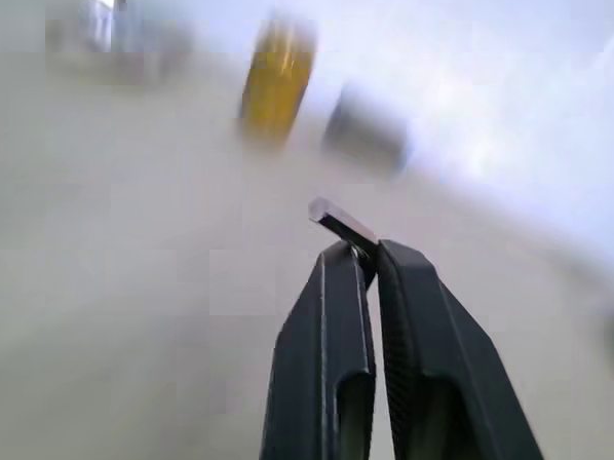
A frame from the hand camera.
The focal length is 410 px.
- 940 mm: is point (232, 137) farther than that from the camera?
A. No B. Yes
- A. No
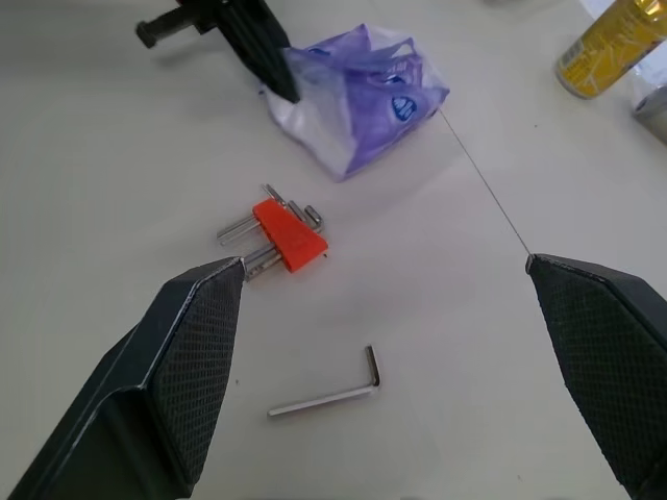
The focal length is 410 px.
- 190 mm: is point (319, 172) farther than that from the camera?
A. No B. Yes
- B. Yes
